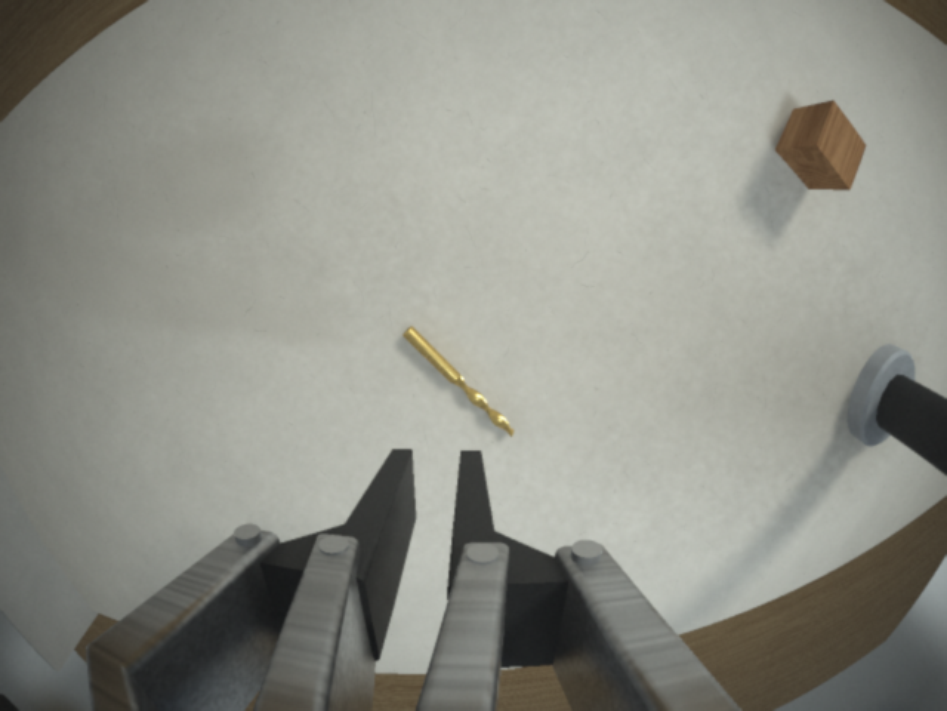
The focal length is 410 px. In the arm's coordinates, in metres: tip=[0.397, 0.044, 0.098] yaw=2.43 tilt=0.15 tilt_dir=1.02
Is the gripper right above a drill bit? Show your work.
Drill bit: pixel (455, 376)
Where the gripper would land: (452, 343)
Offset right in the image: about 0.002 m
Offset up in the image: about -0.017 m
Image right, in the arm's axes = (cos(yaw), sin(yaw)) = (cos(2.43), sin(2.43)) = (-0.757, 0.653)
Image up, in the arm's axes = (-sin(yaw), cos(yaw)) = (-0.653, -0.757)
Move = offset right * image right + offset up * image up = 0.002 * (-0.757, 0.653) + (-0.017) * (-0.653, -0.757) = (0.010, 0.014) m
Target = tip + move = (0.397, 0.044) + (0.010, 0.014) = (0.407, 0.058) m
Distance to move = sqrt(0.010^2 + 0.014^2) = 0.017 m
Lined up (within 0.02 m)? 0.017 < 0.02, so yes
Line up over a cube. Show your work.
Cube: pixel (821, 147)
Where the gripper would land: (452, 343)
Offset right in the image: about 0.200 m
Offset up in the image: about 0.123 m
Image right, in the arm's axes = (cos(yaw), sin(yaw)) = (cos(2.43), sin(2.43)) = (-0.757, 0.653)
Image up, in the arm's axes = (-sin(yaw), cos(yaw)) = (-0.653, -0.757)
Move = offset right * image right + offset up * image up = 0.200 * (-0.757, 0.653) + 0.123 * (-0.653, -0.757) = (-0.232, 0.037) m
Target = tip + move = (0.397, 0.044) + (-0.232, 0.037) = (0.165, 0.081) m
Distance to move = sqrt((-0.232)^2 + 0.037^2) = 0.235 m
Lined up before moving (within 0.02 m)? 0.235 >= 0.02, so no
